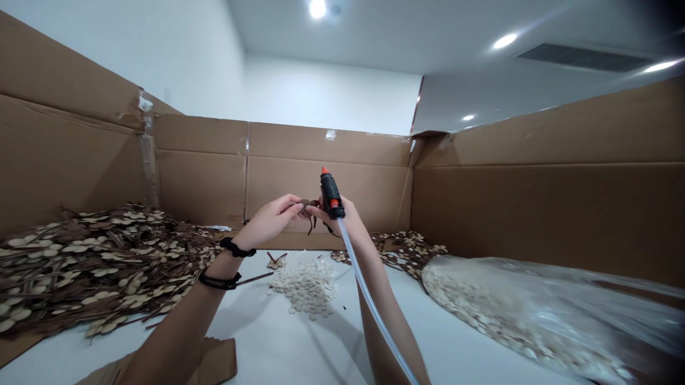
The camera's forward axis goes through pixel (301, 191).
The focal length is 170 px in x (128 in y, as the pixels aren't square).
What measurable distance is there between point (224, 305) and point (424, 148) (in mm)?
990

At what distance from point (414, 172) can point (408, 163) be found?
61mm

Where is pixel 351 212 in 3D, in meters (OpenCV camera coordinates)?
(0.078, 0.043, 0.263)

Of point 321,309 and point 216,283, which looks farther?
point 321,309

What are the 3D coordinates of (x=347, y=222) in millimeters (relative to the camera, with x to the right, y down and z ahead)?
(69, 62, 251)

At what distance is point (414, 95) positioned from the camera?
1.887 metres

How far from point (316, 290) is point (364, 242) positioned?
0.279 m

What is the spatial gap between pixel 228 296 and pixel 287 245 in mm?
271

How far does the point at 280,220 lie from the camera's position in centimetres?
25.0

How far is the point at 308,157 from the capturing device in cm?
71.9

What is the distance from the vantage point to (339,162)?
0.739 m

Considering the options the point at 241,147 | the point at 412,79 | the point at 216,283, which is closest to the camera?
the point at 216,283

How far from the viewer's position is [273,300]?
0.368 metres

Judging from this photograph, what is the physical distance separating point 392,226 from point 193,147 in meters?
1.006

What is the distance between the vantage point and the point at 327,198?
0.254 m

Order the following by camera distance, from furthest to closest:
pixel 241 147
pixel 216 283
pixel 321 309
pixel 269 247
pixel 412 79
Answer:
pixel 412 79
pixel 241 147
pixel 269 247
pixel 321 309
pixel 216 283

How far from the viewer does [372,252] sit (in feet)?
0.778

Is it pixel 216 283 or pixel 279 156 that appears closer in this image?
pixel 216 283

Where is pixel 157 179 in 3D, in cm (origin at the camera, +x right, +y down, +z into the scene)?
(-57.7, -6.2, 67.1)

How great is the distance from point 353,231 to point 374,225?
2.185ft

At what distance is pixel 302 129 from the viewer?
0.683 meters

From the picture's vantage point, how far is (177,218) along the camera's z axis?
72.3 cm
